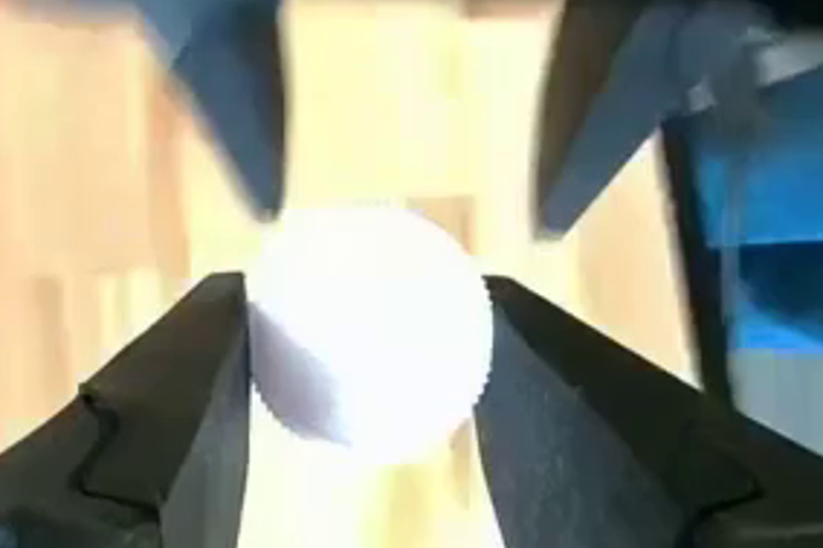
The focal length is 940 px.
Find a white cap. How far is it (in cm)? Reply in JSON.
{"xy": [372, 320], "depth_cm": 9.3}
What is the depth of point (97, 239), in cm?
29.4
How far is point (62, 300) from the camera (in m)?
0.286
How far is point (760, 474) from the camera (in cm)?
6.3
